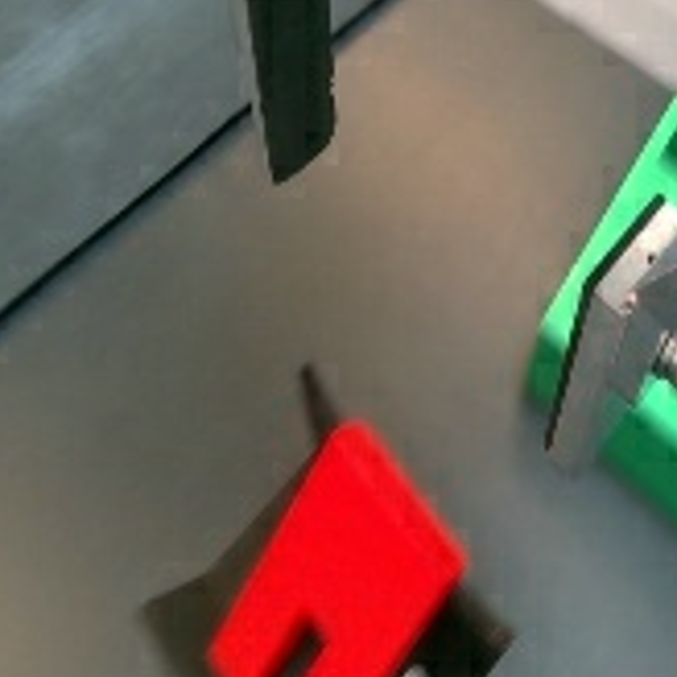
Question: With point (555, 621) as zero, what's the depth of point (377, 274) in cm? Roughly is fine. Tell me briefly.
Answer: From the camera, point (377, 274) is more distant than point (555, 621) by 8 cm.

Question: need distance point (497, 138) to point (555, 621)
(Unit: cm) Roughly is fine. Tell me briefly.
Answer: Point (555, 621) lies at a distance from point (497, 138) of about 23 cm.

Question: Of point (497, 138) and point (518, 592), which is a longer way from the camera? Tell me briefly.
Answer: Between point (497, 138) and point (518, 592), the greater distance from the camera belongs to point (497, 138).

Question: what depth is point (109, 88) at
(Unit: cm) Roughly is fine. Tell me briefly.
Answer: Point (109, 88) is at a depth of 39 cm.

